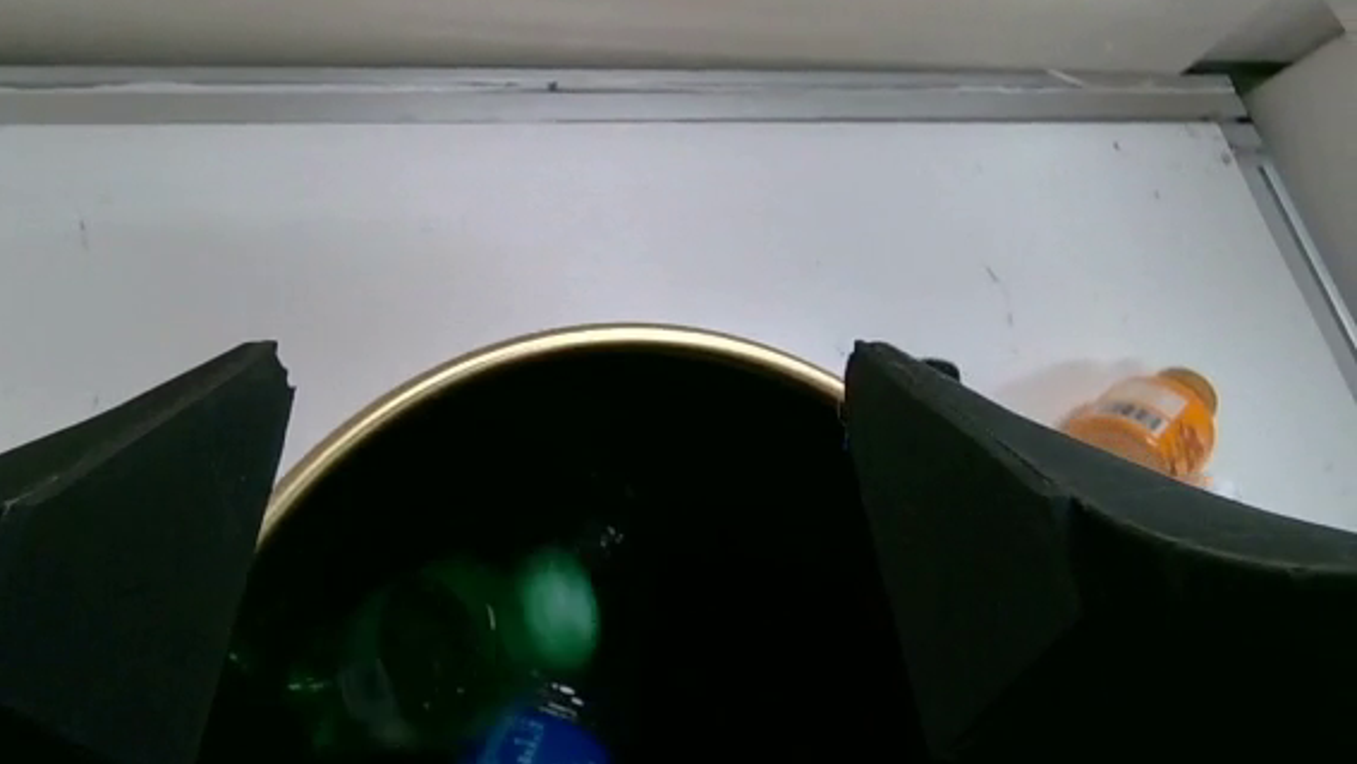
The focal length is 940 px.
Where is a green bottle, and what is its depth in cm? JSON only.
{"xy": [434, 655], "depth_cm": 33.8}
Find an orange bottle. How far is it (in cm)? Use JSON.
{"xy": [1152, 420], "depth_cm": 50.7}
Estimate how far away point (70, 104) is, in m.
0.51
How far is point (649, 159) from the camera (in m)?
0.58
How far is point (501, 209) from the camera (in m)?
0.54
